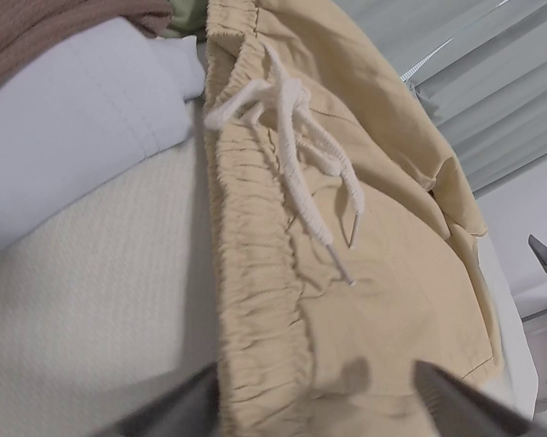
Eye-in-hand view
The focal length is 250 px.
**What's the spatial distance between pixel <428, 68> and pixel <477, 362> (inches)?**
It's about 54.2 inches.

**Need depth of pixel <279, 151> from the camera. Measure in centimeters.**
The camera is 10.9 centimeters from pixel <279, 151>.

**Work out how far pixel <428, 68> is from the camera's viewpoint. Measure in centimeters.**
About 103.0 centimeters from the camera.

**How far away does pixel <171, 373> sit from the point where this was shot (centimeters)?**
It's 6.5 centimeters away.

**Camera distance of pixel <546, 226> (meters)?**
It's about 1.235 meters away.

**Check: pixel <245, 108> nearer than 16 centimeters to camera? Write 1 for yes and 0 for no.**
1

